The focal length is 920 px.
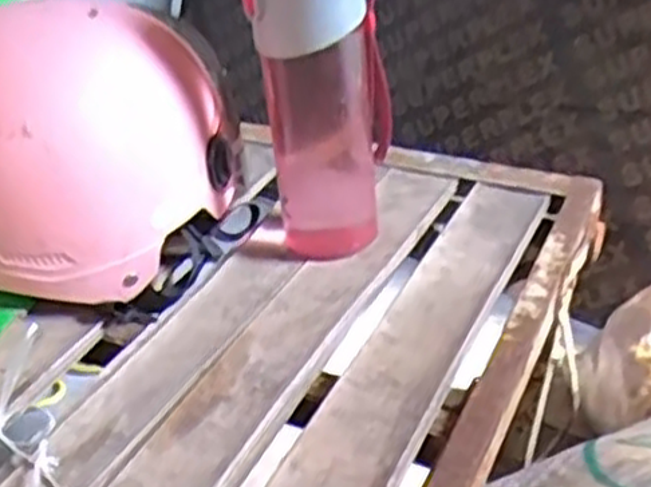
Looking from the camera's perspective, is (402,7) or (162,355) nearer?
(162,355)

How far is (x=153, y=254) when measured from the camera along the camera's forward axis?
60.1 centimetres

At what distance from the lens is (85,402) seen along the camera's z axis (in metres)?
0.52

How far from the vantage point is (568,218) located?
703 mm

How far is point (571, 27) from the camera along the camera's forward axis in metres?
1.29

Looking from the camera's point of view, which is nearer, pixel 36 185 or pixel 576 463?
pixel 36 185

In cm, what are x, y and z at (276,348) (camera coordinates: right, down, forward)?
(-3.0, 6.4, 56.0)

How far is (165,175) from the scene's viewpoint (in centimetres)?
59.9

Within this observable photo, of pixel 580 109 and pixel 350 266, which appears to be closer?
pixel 350 266

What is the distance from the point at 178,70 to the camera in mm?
622

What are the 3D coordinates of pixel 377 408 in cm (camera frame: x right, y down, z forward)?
(2.9, 9.3, 52.0)

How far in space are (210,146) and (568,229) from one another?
0.888ft

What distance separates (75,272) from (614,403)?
2.244 feet

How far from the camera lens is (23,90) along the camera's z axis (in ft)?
1.78

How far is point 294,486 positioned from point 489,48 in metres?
1.02

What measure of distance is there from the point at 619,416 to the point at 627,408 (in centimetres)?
1.8

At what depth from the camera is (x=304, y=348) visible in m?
0.55

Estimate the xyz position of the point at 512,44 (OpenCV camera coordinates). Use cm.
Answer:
(26.4, -28.2, 133.5)

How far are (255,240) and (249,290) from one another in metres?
0.07

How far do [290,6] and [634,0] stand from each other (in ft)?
2.70

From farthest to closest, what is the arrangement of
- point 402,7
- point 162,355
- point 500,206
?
point 402,7, point 500,206, point 162,355

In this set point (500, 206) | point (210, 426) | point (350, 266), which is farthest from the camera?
point (500, 206)

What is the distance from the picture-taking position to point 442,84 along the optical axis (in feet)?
4.61
